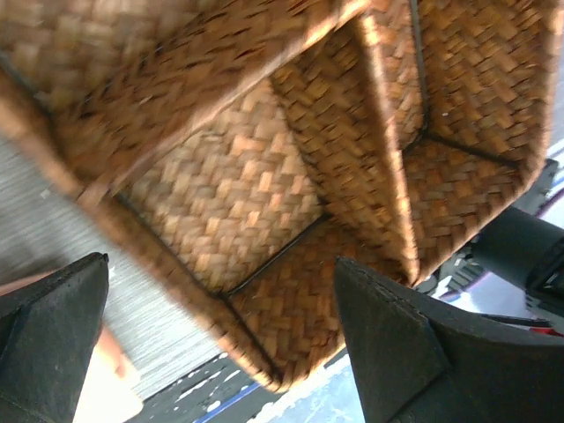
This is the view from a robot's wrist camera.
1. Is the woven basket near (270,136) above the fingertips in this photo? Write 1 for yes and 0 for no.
1
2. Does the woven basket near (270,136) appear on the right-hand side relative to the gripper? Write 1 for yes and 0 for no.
1
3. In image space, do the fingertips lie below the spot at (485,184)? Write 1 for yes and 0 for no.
1
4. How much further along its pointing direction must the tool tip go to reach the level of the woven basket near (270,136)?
approx. 3.3 in
